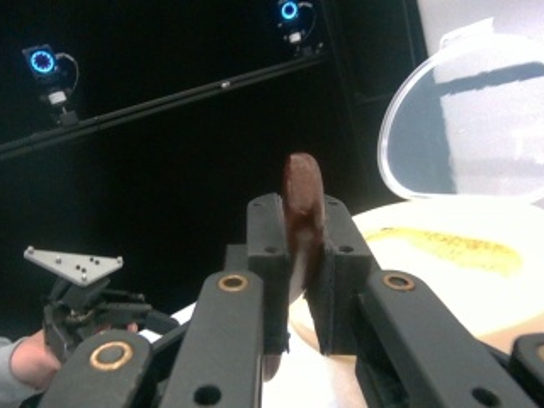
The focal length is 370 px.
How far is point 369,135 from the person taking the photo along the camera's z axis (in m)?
1.564

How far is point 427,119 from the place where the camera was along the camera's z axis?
33.3 cm

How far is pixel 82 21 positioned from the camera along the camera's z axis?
1056mm

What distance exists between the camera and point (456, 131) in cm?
31.0

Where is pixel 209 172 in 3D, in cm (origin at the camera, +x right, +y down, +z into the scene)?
(-22.5, -11.4, 133.2)

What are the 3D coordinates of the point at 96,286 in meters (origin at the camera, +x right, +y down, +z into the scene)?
(-0.195, 0.091, 0.402)

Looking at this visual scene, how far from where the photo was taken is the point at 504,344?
7.33 inches

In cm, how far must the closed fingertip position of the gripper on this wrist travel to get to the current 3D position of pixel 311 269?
2.7

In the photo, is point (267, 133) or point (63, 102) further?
point (267, 133)

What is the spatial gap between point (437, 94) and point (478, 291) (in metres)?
0.170

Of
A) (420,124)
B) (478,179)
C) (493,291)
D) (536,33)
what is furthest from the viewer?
(536,33)

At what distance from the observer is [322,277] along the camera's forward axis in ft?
0.275

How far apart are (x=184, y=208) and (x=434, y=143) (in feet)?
3.524

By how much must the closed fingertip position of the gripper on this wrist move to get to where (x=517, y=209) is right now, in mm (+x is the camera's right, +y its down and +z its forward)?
(176, -2, 164)

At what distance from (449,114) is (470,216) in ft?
0.286

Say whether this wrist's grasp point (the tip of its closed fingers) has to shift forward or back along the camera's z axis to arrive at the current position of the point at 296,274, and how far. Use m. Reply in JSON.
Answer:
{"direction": "back", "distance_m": 0.025}

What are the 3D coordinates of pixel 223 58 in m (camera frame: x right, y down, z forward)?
(-0.174, -0.519, 1.310)

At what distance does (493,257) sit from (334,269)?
0.799 feet

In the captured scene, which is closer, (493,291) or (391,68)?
(493,291)

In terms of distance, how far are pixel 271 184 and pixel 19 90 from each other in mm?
875

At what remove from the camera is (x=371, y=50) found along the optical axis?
1.446 meters

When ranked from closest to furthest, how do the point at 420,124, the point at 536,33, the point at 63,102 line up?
the point at 420,124 < the point at 63,102 < the point at 536,33

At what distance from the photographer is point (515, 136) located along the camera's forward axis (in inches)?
10.55

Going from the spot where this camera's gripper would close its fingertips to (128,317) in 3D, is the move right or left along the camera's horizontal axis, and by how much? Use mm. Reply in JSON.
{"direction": "left", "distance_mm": 167}

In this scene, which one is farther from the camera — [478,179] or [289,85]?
[289,85]

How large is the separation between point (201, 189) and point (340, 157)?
2.123ft

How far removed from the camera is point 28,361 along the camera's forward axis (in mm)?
411
